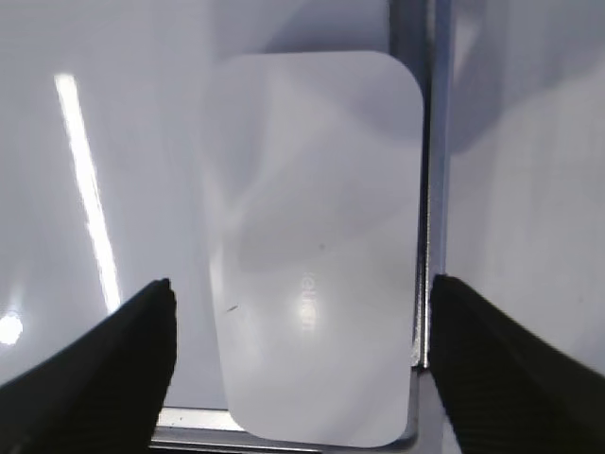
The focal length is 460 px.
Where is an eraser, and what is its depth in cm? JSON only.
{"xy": [312, 228], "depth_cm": 13.7}
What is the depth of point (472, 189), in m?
0.165
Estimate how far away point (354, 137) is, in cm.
12.8
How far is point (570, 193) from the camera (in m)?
0.161
